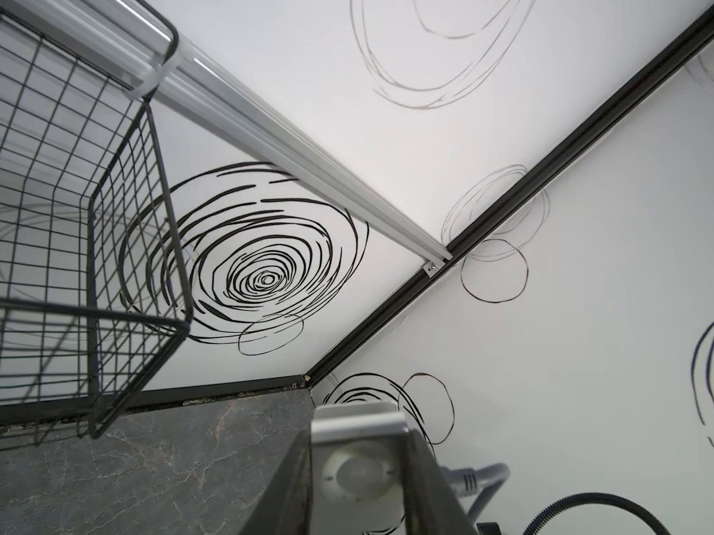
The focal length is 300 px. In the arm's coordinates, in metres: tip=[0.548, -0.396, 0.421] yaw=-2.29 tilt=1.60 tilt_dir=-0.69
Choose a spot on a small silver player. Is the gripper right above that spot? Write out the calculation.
Small silver player: at (358, 467)
Going straight down, the gripper lands at: (359, 440)
Gap right in the picture: about -0.004 m
Gap up in the picture: about -0.012 m
Picture right, in the arm's axes = (cos(yaw), sin(yaw)) = (cos(-2.29), sin(-2.29)) = (-0.659, -0.752)
Picture up, in the arm's axes = (-sin(yaw), cos(yaw)) = (0.752, -0.659)
Move = gap right * picture right + gap up * picture up = -0.004 * (-0.659, -0.752) + (-0.012) * (0.752, -0.659) = (-0.006, 0.011) m
Goal = tip + move = (0.548, -0.396) + (-0.006, 0.011) = (0.542, -0.385) m
Distance to move = sqrt((-0.006)^2 + 0.011^2) = 0.013 m
Lined up (within 0.02 m)? 0.013 < 0.02, so yes
